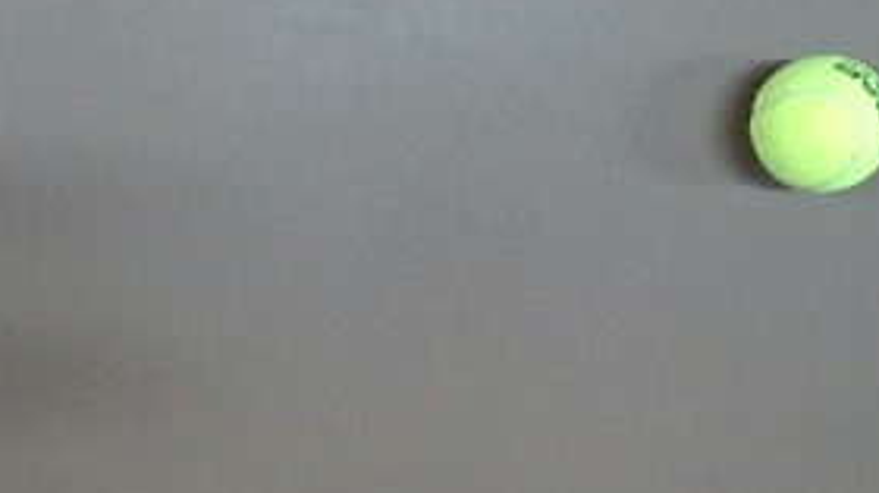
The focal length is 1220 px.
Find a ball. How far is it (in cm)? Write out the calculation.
Location: (827, 124)
Opposite edges: (824, 58), (824, 193)
Span in pixels = 193 − 58 = 135 px
Real span ≈ 6.4 cm
Distance = focal length × real span / span in pixels = 1220 × 6.4 / 135 = 57.8 cm
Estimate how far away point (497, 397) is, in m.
0.629
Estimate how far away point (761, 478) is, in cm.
65.2
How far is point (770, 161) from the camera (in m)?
0.593
